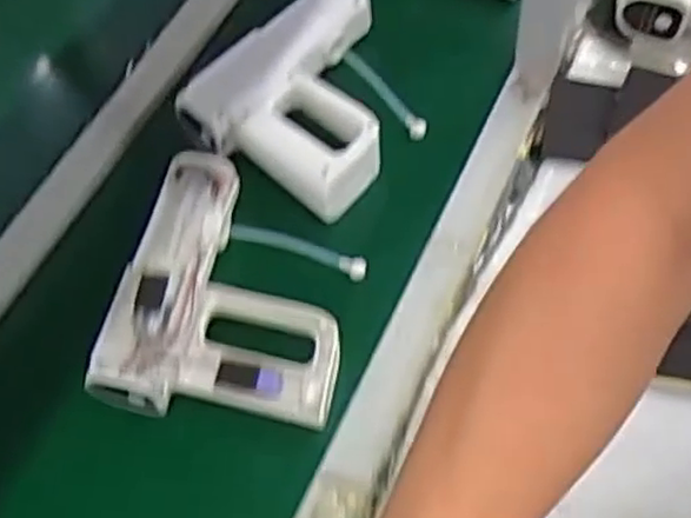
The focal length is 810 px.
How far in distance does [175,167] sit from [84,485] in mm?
299

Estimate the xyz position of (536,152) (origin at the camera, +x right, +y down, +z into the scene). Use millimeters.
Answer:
(174, -97, 739)

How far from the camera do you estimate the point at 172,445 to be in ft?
2.52

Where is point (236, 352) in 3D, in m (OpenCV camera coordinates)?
(-0.083, 0.071, 0.619)

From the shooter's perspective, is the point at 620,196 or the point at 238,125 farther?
the point at 238,125

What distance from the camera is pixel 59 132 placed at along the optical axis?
99.0 cm

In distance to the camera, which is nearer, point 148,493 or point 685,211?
point 685,211

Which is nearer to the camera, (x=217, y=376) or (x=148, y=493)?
(x=217, y=376)

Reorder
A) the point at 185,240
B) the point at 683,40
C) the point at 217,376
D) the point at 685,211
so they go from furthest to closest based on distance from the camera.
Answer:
the point at 683,40 > the point at 185,240 > the point at 217,376 > the point at 685,211

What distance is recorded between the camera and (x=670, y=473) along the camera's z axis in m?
0.57

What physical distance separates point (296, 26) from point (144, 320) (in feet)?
1.08

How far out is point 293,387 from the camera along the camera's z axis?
2.017 feet

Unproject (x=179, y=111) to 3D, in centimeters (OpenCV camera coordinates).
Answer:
(-15.5, -13.8, 76.3)

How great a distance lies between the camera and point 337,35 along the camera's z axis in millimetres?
804

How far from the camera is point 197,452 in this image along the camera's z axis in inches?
30.44

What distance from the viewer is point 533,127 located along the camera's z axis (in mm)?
753

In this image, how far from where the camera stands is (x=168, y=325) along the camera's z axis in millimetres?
649

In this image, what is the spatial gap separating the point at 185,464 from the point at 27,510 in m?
0.14

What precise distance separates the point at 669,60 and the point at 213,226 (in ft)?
1.46

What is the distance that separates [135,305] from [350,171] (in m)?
0.21

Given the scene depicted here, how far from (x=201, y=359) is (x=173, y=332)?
0.04 meters

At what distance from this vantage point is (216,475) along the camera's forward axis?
76.9 cm

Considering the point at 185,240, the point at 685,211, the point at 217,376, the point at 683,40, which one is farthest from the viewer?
the point at 683,40
